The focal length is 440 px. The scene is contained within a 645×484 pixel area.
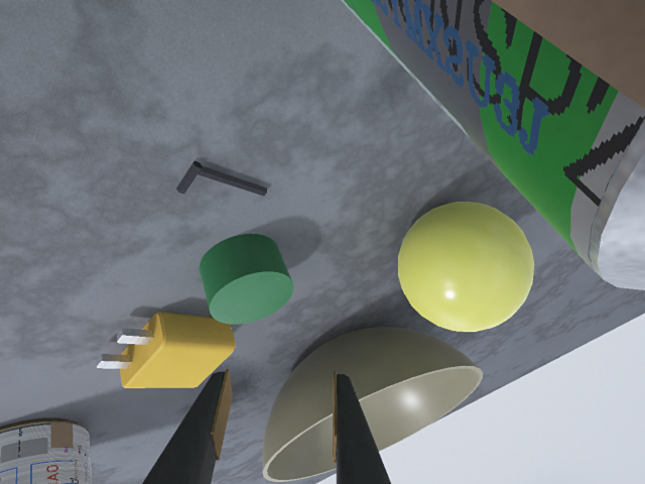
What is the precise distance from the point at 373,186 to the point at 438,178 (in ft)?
0.12

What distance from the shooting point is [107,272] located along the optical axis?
0.18 metres

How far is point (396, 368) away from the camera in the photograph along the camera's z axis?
257 mm

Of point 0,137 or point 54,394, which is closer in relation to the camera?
point 0,137

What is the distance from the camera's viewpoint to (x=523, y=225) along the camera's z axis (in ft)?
0.97

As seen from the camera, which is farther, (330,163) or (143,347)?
(143,347)

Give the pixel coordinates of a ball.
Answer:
[466,266]

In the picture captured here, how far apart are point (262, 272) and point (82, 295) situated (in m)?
0.08

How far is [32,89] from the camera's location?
0.12m

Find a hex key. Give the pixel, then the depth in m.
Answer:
(217, 176), 0.164 m

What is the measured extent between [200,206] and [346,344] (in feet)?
0.50

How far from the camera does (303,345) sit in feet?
1.01

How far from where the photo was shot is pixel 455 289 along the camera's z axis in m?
0.20

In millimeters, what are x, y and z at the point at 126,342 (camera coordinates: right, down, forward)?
(-91, 47, 206)

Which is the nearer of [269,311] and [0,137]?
[0,137]

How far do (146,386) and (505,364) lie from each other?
491 millimetres

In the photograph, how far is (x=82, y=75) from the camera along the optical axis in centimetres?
12.4

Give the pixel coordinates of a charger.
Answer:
(170, 351)

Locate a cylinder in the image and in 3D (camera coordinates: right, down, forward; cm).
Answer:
[245, 278], at (-3.2, 1.5, 18.6)

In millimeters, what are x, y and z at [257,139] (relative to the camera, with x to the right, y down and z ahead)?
(-24, -38, 163)

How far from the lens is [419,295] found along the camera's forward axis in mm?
213

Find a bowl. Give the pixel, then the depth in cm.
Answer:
[369,375], 25.5 cm
